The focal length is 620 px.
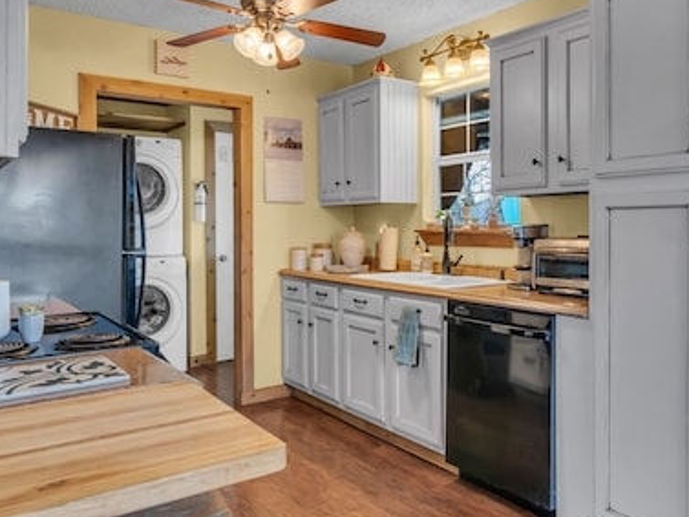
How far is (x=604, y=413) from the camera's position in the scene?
2.23 meters

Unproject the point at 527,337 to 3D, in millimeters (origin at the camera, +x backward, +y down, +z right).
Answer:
(-2531, 331, 772)

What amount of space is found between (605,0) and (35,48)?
3.19 metres

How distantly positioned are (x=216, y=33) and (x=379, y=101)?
136cm

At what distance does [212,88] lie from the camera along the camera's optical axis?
437 cm

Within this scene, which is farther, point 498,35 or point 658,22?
point 498,35

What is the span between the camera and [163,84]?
164 inches

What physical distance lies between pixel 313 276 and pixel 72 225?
1.62 metres

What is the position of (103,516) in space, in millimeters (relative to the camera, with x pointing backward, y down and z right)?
(-749, 308, -286)

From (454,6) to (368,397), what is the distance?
7.66 feet

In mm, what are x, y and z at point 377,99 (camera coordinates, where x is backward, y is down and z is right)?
(-4091, -1049, 226)

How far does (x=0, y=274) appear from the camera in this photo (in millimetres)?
2797

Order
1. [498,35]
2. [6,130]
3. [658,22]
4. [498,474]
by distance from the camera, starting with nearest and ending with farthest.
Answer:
1. [6,130]
2. [658,22]
3. [498,474]
4. [498,35]

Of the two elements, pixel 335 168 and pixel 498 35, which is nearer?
pixel 498 35

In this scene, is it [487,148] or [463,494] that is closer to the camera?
[463,494]

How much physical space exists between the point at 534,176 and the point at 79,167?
85.7 inches

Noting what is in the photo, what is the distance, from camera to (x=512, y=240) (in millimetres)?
3467

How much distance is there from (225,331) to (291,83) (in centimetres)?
250

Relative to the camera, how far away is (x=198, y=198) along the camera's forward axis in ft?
19.2

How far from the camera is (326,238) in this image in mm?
4903

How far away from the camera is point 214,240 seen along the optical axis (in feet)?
19.4

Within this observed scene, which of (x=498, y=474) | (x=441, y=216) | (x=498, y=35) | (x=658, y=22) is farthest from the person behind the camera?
(x=441, y=216)

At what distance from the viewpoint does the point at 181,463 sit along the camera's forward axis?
0.83 meters
